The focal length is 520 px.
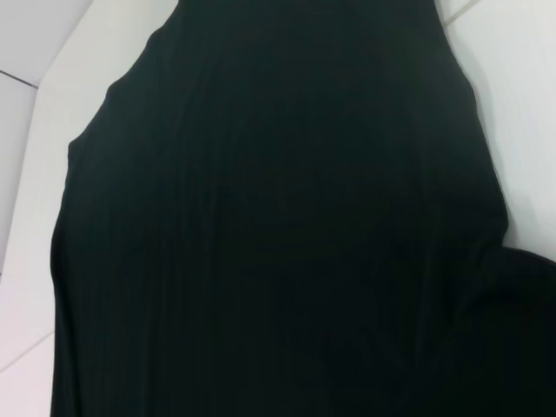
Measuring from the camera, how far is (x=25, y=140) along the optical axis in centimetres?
100.9

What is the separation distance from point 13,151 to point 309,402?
898mm

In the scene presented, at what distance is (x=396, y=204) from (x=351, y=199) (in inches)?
1.31

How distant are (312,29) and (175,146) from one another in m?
0.182

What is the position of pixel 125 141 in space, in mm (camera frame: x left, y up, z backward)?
(180, 78, -603)

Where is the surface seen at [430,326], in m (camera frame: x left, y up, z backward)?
(-0.066, -0.052, -0.238)

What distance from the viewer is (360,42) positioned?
1.120ft

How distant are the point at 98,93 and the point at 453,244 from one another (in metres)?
0.633

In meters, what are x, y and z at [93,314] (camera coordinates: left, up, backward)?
(0.184, -0.102, -0.513)

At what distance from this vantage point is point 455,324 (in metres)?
0.229

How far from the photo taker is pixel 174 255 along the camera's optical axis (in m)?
0.434

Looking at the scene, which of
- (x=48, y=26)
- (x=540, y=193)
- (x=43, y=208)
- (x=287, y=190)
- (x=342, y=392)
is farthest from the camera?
(x=48, y=26)

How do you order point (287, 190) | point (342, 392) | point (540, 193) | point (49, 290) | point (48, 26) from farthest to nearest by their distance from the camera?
point (48, 26) > point (49, 290) > point (287, 190) > point (342, 392) > point (540, 193)

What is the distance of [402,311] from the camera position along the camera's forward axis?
0.827 ft

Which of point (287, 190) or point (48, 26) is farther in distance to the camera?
point (48, 26)

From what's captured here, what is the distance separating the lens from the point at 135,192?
0.536m

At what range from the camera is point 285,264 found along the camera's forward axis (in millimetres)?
326

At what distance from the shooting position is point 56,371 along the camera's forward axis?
0.533 meters

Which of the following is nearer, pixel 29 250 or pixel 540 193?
pixel 540 193

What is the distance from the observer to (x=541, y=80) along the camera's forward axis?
9.41 inches

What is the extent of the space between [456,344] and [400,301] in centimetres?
3.6

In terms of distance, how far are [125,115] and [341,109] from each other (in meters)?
0.376
